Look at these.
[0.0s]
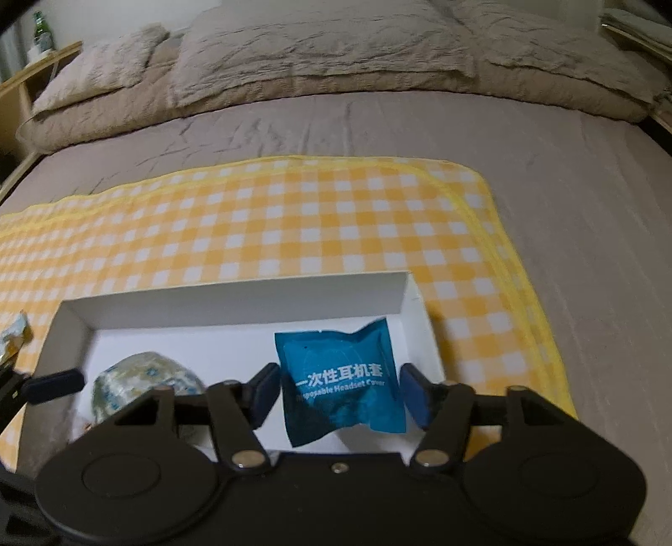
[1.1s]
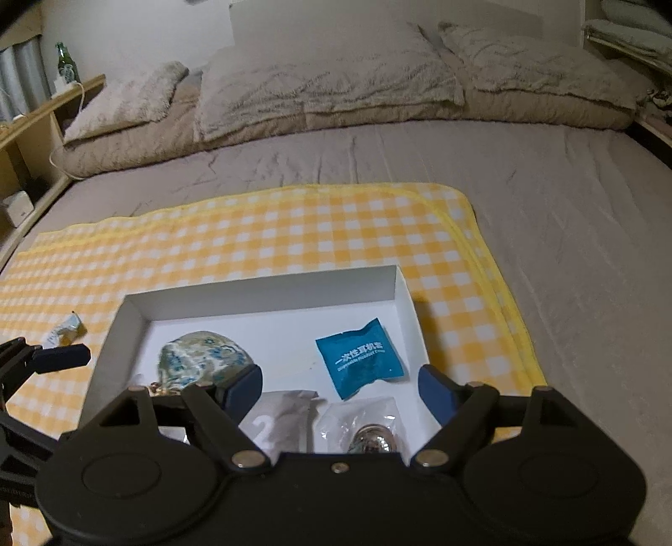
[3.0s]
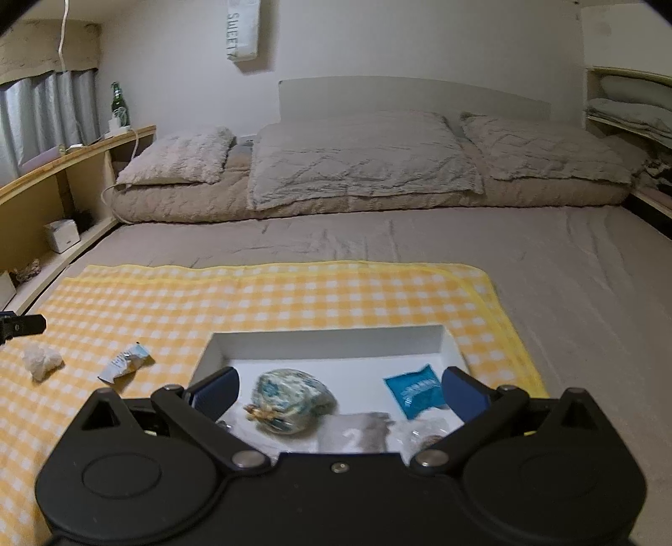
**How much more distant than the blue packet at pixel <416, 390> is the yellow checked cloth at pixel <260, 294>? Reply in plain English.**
Around 212 millimetres deeper.

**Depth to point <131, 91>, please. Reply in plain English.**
It's roughly 925 millimetres from the lens.

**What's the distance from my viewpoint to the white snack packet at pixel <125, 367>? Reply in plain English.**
Roughly 385 millimetres.

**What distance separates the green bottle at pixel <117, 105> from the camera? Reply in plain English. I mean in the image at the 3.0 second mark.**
It's about 897 millimetres away.

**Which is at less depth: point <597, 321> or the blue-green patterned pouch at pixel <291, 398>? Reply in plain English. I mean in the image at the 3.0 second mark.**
The blue-green patterned pouch at pixel <291, 398> is closest.

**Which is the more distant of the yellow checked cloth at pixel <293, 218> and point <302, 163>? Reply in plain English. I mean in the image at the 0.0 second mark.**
Point <302, 163> sits farther back.

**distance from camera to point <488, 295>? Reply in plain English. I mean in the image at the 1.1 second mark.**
Around 333 millimetres.

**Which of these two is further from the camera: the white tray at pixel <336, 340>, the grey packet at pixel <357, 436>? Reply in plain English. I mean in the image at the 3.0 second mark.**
The white tray is further away.

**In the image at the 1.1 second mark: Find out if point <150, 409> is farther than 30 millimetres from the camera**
yes

